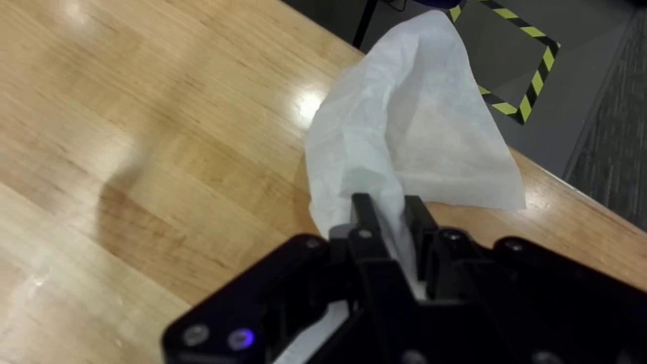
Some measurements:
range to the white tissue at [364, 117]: 0.181 m
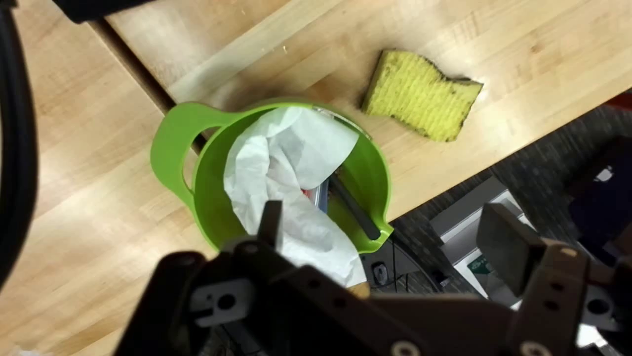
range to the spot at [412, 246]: 1.710 m
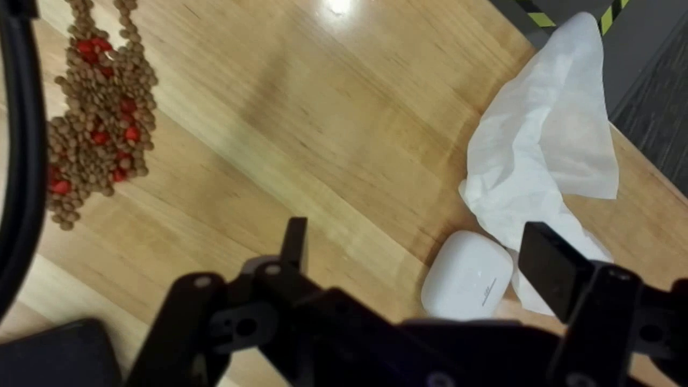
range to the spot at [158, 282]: 0.237 m
